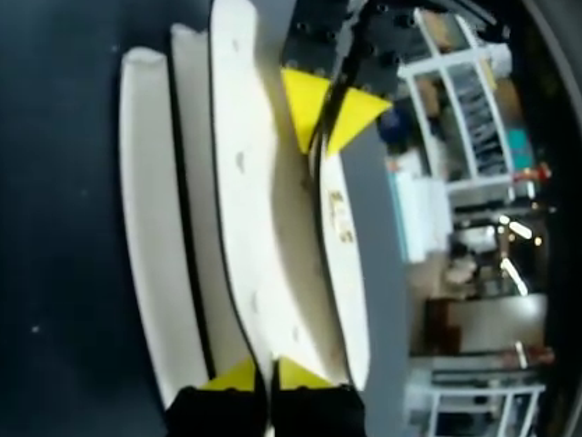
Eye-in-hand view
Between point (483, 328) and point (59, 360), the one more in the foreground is point (59, 360).
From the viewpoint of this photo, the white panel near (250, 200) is 0.10 meters away.
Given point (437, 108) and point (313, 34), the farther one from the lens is point (437, 108).
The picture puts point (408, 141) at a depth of 2.74 meters.
